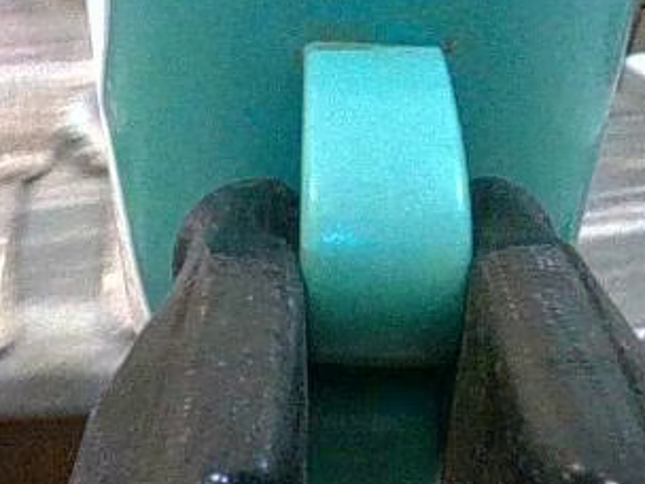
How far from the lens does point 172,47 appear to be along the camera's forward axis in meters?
0.10

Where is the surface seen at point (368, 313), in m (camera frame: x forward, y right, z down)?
(0.076, 0.004, 0.006)

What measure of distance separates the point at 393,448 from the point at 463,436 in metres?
0.01

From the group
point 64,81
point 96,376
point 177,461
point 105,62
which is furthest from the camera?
point 64,81

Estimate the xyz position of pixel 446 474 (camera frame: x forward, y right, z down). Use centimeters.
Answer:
(8.2, 1.1, 2.2)

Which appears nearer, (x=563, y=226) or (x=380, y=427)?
(x=380, y=427)

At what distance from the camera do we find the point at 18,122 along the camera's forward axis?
416 millimetres

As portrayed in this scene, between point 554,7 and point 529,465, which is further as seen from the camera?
point 554,7

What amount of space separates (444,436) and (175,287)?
3.1 centimetres

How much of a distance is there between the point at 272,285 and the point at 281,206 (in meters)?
0.02

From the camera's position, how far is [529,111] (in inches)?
4.02

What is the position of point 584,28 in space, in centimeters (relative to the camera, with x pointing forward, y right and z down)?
(10.0, 3.0, -2.5)

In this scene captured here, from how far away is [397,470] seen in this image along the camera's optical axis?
8.8 cm

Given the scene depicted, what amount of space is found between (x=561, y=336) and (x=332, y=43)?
4.1 centimetres

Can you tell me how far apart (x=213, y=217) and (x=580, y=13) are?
0.05 meters

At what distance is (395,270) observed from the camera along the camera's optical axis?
0.07 metres

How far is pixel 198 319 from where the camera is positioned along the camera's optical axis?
2.70 inches

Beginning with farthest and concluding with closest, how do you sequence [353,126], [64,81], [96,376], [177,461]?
[64,81] > [96,376] > [353,126] > [177,461]

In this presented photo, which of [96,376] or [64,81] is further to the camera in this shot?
[64,81]

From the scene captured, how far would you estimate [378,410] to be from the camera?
0.277 ft

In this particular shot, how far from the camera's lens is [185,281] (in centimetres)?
7.5

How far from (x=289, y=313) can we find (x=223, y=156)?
37mm

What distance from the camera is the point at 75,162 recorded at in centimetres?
37.6
